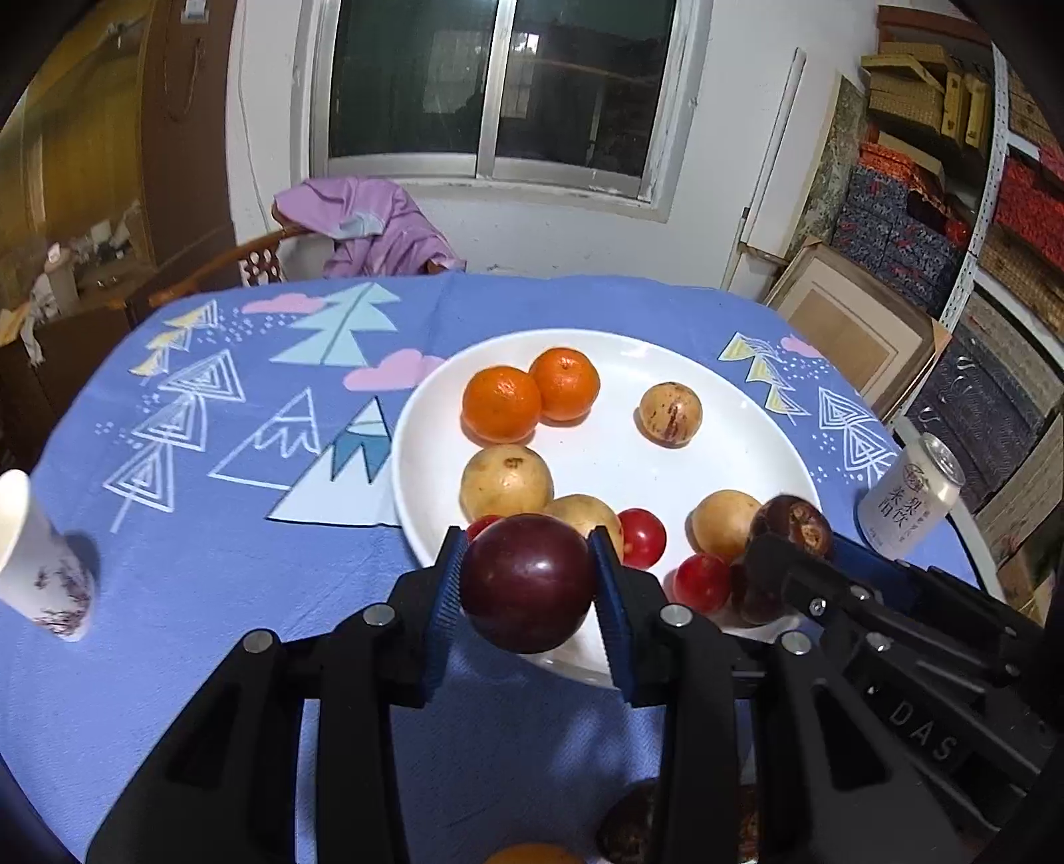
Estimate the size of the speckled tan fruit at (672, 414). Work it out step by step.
True size ≈ 4.4 cm
Edges: (640, 399), (699, 428)
Apparent size = √((699 - 640)² + (428 - 399)²) = 66 px
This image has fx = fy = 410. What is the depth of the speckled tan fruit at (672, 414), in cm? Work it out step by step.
Distance = focal length · true size / apparent size = 410 · 4.4 / 66 = 27.3 cm
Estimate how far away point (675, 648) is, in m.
0.069
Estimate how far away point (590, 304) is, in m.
0.411
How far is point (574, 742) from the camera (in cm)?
13.7
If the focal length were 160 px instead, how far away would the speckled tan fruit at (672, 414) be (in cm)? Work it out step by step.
Distance = focal length · true size / apparent size = 160 · 4.4 / 66 = 10.7 cm
